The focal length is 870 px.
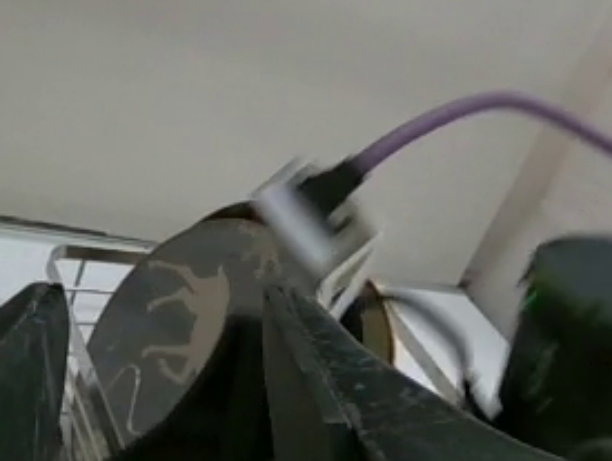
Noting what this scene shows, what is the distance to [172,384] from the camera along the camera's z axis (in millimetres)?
554

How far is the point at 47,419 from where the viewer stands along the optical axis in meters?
0.128

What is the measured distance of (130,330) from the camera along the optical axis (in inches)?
23.40

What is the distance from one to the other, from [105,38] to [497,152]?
53.6 cm

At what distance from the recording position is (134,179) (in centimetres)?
86.7

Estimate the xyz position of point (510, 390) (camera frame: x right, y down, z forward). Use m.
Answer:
(0.053, 0.042, 0.240)

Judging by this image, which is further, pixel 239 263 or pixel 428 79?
pixel 428 79

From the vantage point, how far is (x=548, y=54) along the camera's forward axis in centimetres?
104.4

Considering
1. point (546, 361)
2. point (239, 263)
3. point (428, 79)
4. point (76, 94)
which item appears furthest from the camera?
point (428, 79)

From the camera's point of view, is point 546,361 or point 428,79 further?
point 428,79

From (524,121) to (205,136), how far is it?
423mm

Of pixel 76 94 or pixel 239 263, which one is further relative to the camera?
pixel 76 94

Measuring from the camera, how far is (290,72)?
0.881 meters

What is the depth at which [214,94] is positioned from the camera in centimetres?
85.4

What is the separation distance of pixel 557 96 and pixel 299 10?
1.316 ft

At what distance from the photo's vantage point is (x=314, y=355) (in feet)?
0.352

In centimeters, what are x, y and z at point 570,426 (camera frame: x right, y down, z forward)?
(6.6, 4.9, 23.0)

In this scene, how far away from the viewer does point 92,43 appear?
75.9 cm

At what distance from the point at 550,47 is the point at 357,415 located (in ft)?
3.341

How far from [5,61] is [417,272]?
62.5 cm

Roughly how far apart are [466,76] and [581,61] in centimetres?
17.1

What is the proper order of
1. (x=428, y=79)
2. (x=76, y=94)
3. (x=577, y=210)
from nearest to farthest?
1. (x=76, y=94)
2. (x=428, y=79)
3. (x=577, y=210)

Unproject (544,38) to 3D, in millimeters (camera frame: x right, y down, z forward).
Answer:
(269, -220, 1028)
